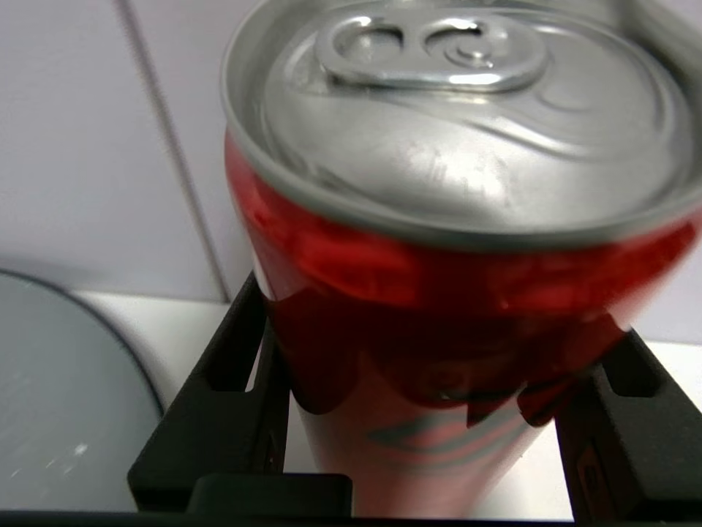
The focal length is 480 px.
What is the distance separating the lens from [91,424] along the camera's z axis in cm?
17.5

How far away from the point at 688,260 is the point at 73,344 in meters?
0.243

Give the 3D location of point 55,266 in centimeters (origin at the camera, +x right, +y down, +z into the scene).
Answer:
(-12.8, 0.1, 21.1)

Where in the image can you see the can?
(463, 220)

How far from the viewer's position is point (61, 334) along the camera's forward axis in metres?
0.193

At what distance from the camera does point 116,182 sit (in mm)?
169

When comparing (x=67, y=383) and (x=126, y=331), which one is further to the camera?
(x=126, y=331)

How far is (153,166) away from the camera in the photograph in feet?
0.528

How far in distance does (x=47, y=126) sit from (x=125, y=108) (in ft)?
0.094

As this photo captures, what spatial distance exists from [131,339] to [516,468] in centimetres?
16.8

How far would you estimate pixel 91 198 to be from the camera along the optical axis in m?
0.176

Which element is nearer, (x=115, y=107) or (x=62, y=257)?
(x=115, y=107)

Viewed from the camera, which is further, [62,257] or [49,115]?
[62,257]

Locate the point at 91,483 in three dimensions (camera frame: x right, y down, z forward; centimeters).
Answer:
(-8.8, 7.5, 16.4)

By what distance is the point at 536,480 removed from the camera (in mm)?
179

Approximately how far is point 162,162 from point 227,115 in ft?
0.104

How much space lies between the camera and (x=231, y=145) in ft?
0.519

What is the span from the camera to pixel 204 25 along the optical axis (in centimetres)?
12.1
